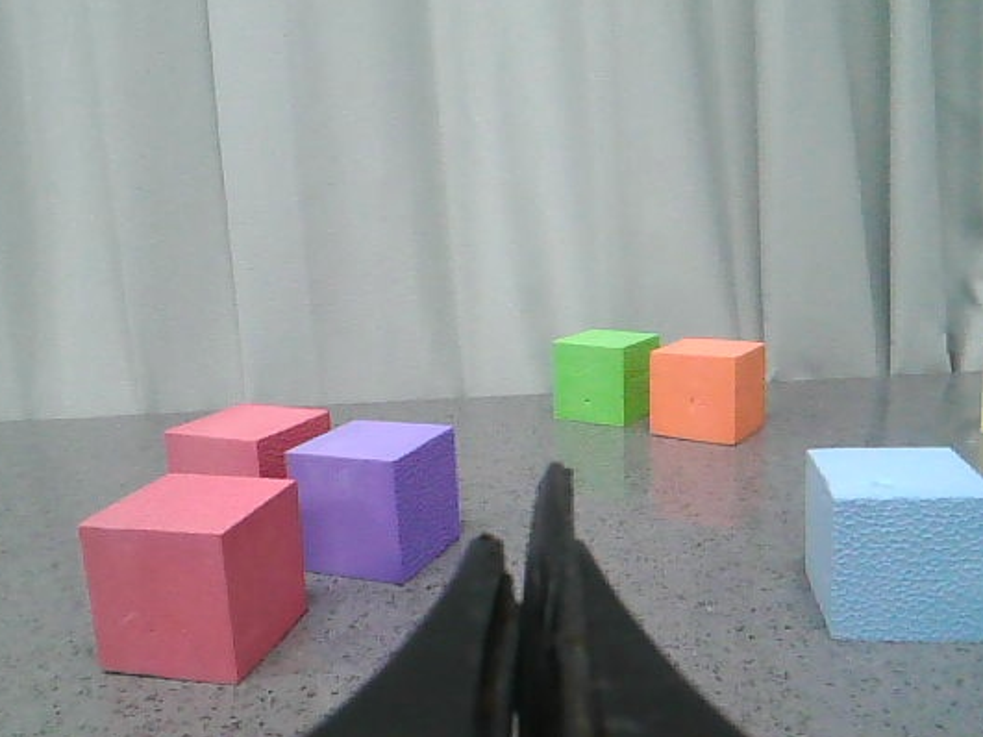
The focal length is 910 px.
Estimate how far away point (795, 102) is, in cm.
72.1
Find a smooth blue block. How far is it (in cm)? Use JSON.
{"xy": [902, 521], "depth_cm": 34.2}
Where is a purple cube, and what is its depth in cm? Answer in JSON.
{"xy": [380, 502], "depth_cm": 41.5}
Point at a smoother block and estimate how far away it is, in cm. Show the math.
Location: (602, 363)
Endpoints: (601, 422), (607, 330)
Apparent size = √((607 - 601)² + (422 - 330)²) = 92 px
True size ≈ 7.1 cm
Distance from the camera = focal length · true size / apparent size = 910 · 7.1 / 92 = 70.2 cm
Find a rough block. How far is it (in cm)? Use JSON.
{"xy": [195, 562], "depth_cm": 33.5}
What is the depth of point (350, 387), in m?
0.779
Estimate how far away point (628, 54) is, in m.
0.729
